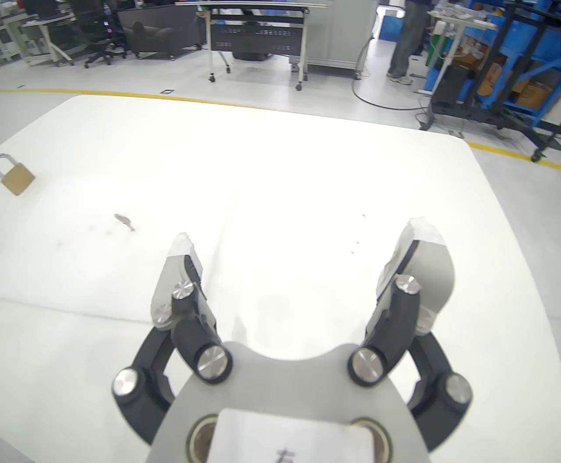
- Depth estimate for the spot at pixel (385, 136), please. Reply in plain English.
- The distance from the camera to the spot at pixel (385, 136) comes out to 418 millimeters.
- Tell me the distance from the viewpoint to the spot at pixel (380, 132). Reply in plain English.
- The spot at pixel (380, 132) sits 426 millimeters from the camera.
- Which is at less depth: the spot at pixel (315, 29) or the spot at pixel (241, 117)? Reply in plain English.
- The nearer to the camera, of the spot at pixel (315, 29) and the spot at pixel (241, 117), is the spot at pixel (241, 117).
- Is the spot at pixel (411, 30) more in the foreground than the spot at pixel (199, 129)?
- nope
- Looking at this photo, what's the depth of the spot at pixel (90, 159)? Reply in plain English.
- Seen from the camera, the spot at pixel (90, 159) lies at a depth of 361 millimeters.
